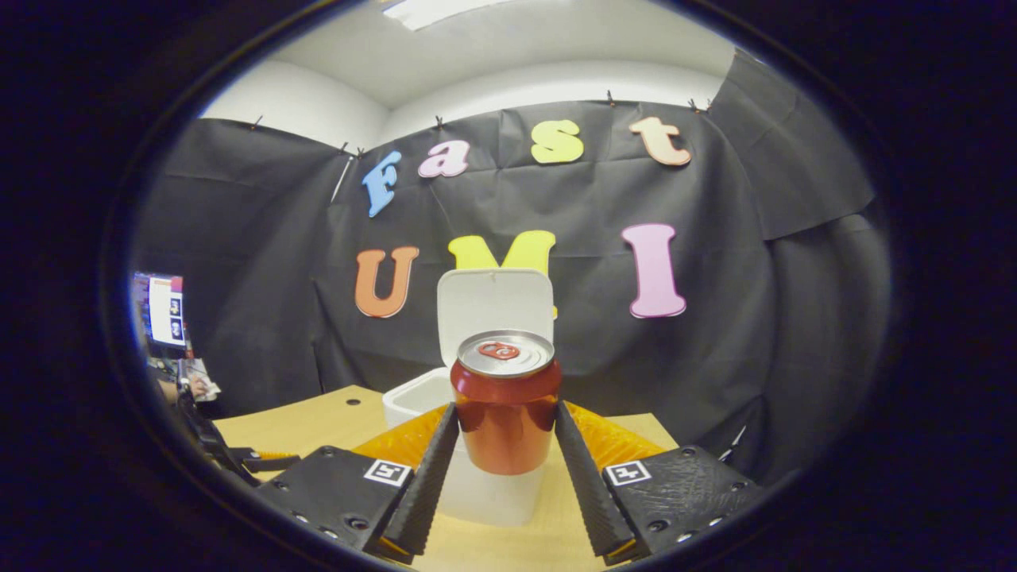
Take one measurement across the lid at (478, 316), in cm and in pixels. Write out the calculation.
True span ≈ 19.1 cm
Edge pixels: (438, 319), (551, 312)
Apparent span = √((551 − 438)² + (319 − 312)²) = 113 px
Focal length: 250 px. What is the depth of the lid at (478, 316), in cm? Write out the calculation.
Depth = focal length × true span ÷ apparent span = 250 × 19.1 ÷ 113 = 42.3 cm
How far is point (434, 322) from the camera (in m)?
0.830
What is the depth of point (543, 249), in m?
0.762
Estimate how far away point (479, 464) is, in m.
0.126
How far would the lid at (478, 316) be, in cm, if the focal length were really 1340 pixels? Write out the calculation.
Depth = focal length × true span ÷ apparent span = 1340 × 19.1 ÷ 113 = 226.5 cm
